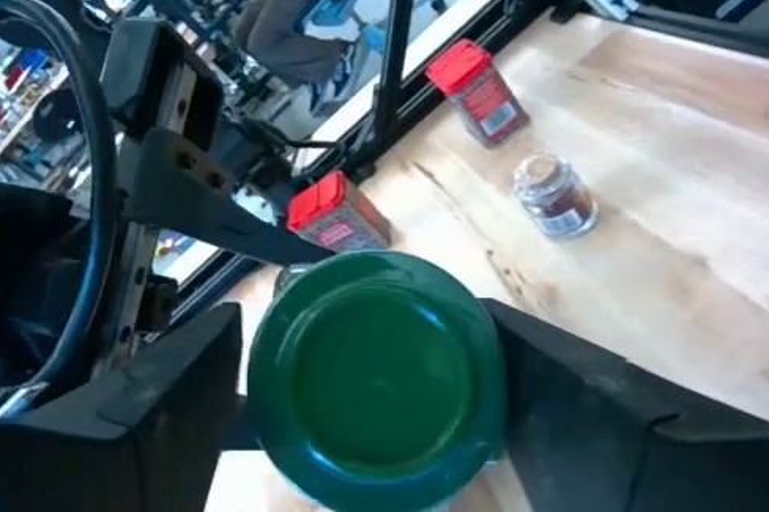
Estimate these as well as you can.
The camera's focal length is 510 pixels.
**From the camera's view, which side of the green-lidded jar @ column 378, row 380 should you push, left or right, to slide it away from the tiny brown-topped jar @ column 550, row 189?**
right

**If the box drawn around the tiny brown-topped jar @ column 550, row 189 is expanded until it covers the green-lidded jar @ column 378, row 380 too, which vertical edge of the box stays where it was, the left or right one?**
right

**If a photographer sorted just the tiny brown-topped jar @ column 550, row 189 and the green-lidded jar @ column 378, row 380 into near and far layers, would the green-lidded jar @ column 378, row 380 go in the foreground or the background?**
the foreground

